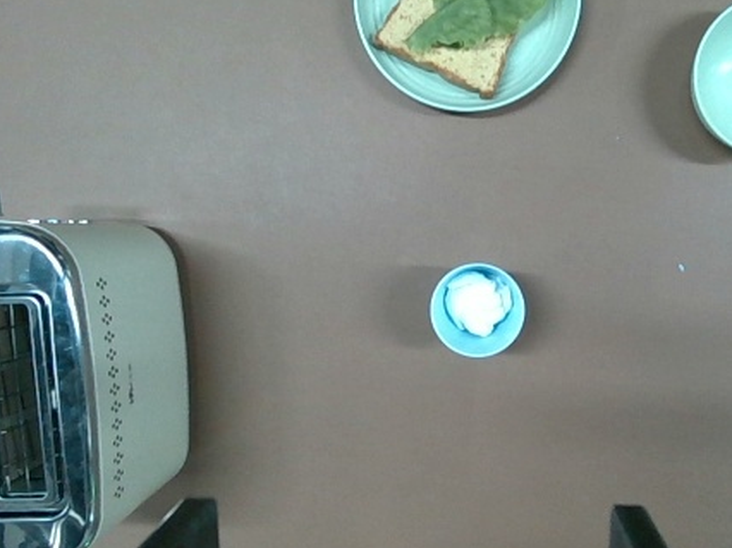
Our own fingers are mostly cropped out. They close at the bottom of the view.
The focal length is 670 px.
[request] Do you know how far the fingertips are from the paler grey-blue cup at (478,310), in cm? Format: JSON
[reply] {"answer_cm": 42.9}
